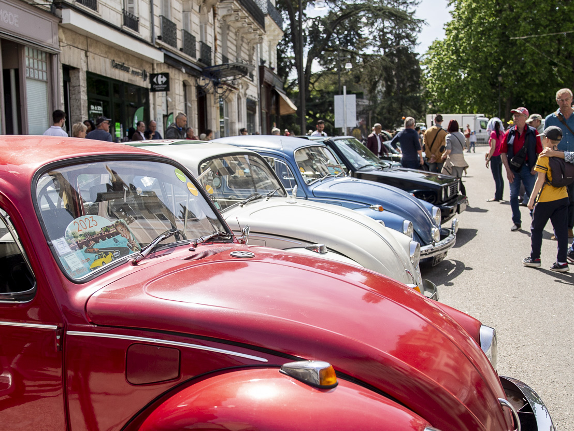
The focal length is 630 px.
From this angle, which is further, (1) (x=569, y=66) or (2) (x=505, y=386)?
(1) (x=569, y=66)

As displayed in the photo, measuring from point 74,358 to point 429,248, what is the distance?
5698mm

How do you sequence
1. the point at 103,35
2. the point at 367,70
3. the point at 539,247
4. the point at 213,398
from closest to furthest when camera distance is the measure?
the point at 213,398, the point at 539,247, the point at 103,35, the point at 367,70

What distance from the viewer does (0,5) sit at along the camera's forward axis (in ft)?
40.9

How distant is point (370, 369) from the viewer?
2125 millimetres

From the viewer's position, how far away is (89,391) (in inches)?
84.6

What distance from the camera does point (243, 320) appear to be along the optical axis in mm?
2144

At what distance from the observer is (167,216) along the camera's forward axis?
3.08 m

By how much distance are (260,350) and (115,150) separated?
1.40 metres

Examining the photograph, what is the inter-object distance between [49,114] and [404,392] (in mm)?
14745

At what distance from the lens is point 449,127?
14.9 metres

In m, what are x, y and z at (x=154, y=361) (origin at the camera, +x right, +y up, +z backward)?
(-0.45, -0.50, -2.11)

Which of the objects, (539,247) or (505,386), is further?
(539,247)

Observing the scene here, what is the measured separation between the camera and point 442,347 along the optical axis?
8.00ft

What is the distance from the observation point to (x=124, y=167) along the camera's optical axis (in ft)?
9.81

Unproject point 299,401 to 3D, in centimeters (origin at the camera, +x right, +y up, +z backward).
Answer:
(4, -56, -190)

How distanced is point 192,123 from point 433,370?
23.7 meters

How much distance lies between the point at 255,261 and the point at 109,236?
2.12ft

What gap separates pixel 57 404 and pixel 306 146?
677 centimetres

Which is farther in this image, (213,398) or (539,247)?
(539,247)

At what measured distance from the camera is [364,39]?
144 ft

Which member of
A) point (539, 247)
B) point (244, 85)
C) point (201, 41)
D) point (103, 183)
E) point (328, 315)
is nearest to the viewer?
point (328, 315)

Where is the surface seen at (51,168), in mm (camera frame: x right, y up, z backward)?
(-976, 193, -2579)
